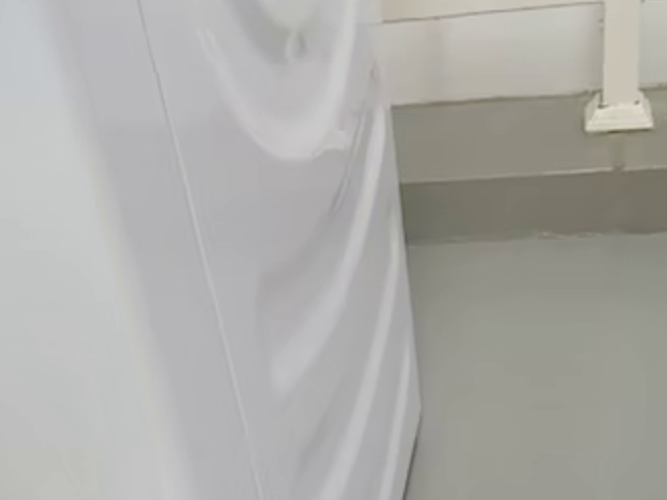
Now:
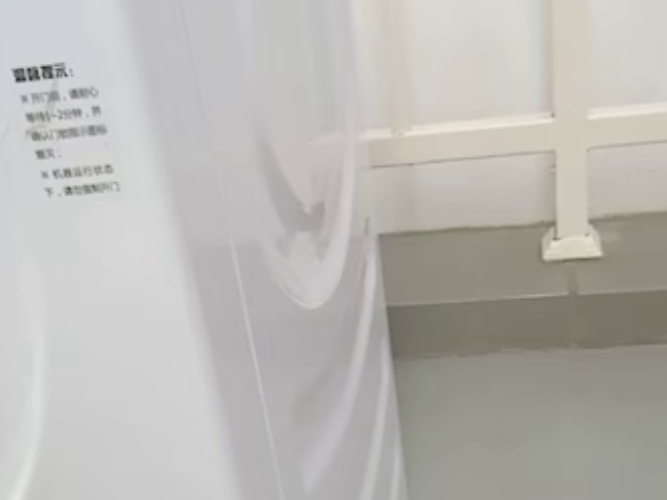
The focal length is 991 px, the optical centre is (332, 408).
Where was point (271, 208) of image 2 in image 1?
[231, 27]
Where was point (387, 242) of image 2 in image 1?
[406, 112]
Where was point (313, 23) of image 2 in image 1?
out of view
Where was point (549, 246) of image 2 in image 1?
[592, 116]
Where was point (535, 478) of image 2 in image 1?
[565, 379]
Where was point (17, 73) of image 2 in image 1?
out of view
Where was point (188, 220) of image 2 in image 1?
[73, 1]
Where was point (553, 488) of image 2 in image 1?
[585, 391]
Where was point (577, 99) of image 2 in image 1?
out of view
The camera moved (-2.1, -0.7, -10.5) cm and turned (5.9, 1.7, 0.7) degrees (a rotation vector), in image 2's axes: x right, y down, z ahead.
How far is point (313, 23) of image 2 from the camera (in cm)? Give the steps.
Same point in image 1: out of view, so can't triangulate
Depth: about 54.3 cm
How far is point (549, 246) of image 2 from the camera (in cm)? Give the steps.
Same point in image 1: (592, 116)
Lens distortion: small
Corrected for the turn = (592, 116) rotated by (-5.9, -1.7, -0.7) degrees = (552, 223)
Shift in y = 223 - 246 = -23 px
Pixels from centre = 223 - 408 = -185 px
Depth = (focal length * move down - pixels from centre * move ahead) / shift = (991 * (-0.7) - (-185) * (-10.5)) / (-23) = (-693.7 - 1942.5) / (-23) = -2636.2 / (-23) = 114.6 cm
